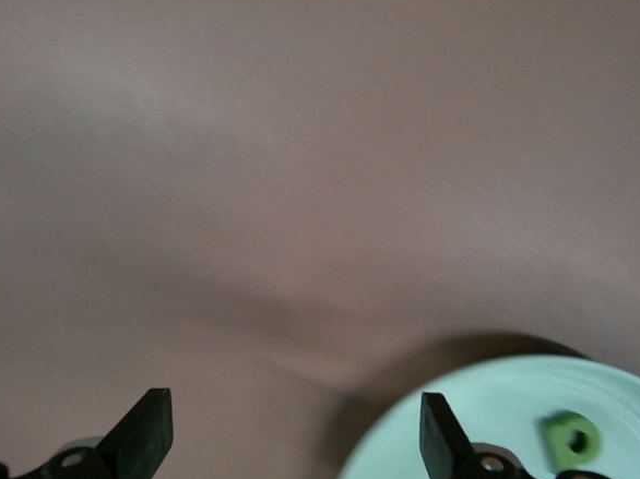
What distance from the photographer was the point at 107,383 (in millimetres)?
221

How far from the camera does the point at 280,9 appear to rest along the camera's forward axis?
0.20 metres

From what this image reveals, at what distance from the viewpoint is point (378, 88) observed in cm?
20.4

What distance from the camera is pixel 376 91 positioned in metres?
0.20

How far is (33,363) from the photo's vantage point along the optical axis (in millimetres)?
222

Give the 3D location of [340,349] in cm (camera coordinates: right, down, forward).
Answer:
(1.0, 5.6, 21.4)

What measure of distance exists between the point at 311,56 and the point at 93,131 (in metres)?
0.11

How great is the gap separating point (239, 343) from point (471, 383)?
11.6 centimetres

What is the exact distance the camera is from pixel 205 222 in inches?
8.35

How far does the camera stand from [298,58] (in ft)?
0.67

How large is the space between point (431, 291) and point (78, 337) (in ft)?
0.61

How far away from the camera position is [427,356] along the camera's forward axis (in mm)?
213

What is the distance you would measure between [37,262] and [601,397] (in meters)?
0.29

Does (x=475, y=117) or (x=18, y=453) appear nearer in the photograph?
(x=475, y=117)

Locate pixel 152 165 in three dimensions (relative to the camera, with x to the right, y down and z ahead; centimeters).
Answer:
(-8.3, -3.7, 21.1)

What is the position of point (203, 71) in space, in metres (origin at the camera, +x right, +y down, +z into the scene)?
(-0.056, -0.081, 0.207)

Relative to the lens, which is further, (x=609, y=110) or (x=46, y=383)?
(x=46, y=383)

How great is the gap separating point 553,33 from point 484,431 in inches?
7.71

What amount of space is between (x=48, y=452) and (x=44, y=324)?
0.234 feet

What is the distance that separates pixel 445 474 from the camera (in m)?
0.12
